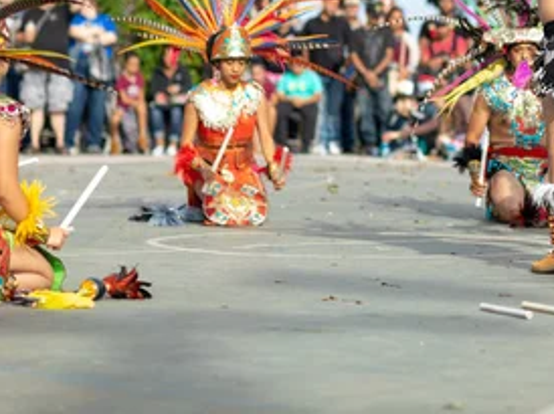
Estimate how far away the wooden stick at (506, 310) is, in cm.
854.7
